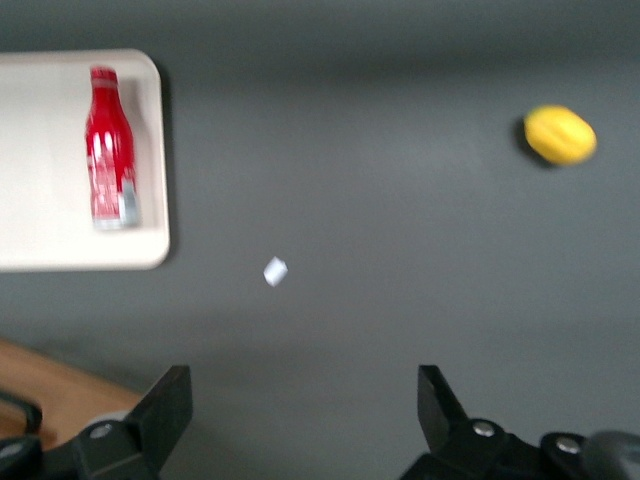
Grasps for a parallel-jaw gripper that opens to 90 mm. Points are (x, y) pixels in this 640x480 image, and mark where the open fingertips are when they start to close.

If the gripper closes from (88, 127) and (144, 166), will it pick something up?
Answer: Yes

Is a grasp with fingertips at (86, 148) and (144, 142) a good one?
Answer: Yes

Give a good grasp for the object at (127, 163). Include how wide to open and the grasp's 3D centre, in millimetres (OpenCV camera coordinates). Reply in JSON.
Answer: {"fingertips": [[81, 144], [150, 148]], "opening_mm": 90, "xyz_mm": [-267, -121, 489]}

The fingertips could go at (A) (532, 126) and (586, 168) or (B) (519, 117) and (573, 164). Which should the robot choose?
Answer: B

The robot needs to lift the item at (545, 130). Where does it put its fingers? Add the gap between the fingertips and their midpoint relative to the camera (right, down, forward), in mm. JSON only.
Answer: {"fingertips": [[529, 164], [574, 109]], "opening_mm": 86, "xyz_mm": [283, -129, 475]}

